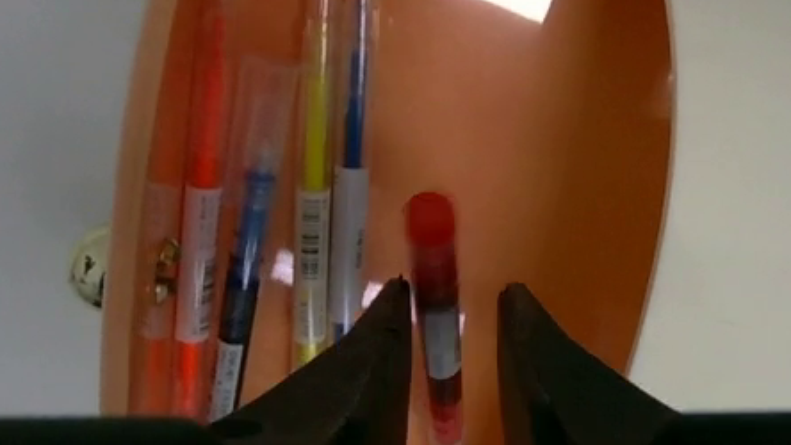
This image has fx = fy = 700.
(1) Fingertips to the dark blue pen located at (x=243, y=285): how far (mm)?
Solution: 79 mm
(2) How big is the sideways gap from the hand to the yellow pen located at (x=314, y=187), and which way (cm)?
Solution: left 4 cm
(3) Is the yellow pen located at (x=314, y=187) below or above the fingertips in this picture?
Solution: above
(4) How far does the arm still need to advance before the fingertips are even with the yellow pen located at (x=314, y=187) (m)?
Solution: 0.04 m
